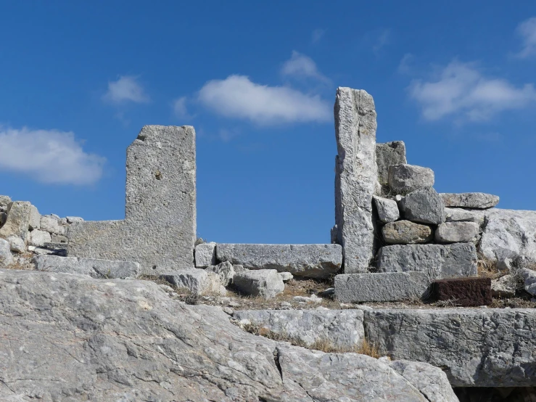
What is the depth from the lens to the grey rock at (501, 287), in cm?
768.0
